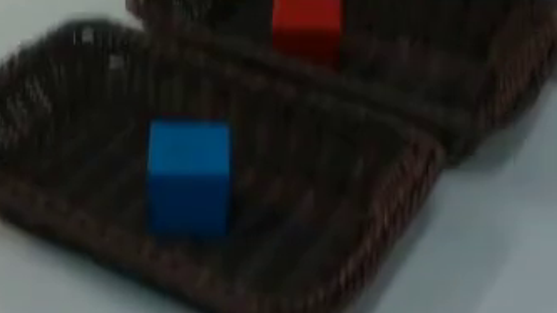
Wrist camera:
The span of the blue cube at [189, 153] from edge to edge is 48 mm.
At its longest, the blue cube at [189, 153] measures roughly 69 mm.
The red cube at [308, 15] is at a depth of 723 mm.
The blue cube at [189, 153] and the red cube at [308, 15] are 176 mm apart.
